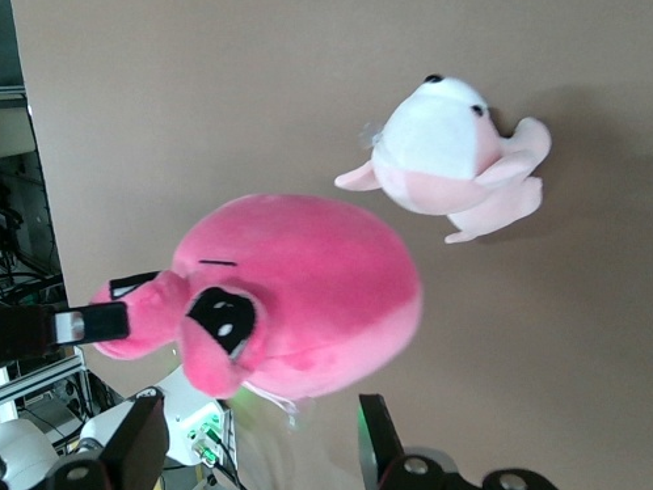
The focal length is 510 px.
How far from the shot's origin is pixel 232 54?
2.427 ft

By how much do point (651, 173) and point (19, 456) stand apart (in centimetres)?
94.9

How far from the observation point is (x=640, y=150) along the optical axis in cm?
44.6

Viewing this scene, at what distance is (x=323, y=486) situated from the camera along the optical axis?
2.854ft

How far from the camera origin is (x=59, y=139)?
1232mm

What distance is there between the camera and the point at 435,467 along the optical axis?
4.58 inches

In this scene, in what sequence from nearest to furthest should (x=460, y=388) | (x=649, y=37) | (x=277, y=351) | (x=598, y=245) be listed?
(x=277, y=351)
(x=649, y=37)
(x=598, y=245)
(x=460, y=388)

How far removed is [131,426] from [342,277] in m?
0.112

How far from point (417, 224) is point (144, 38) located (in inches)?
24.17

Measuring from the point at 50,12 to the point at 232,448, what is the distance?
104.2 cm

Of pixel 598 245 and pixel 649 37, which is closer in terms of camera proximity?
pixel 649 37

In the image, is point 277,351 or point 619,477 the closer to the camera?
point 277,351

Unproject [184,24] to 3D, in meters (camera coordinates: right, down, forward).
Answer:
(-0.230, -0.358, 0.795)

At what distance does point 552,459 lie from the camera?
0.577 m

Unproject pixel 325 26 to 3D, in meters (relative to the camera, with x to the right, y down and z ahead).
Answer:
(-0.001, -0.270, 0.620)

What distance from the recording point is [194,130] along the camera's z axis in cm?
84.8

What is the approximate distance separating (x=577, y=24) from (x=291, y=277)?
39.2 cm

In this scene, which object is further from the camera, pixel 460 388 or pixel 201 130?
pixel 201 130

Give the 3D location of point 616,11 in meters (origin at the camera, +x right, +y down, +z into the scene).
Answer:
(0.241, -0.195, 0.430)

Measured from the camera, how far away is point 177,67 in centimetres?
83.3

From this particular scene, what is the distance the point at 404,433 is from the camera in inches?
28.08

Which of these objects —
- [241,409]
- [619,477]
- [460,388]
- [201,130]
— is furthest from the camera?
[241,409]

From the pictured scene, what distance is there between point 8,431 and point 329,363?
0.894 meters
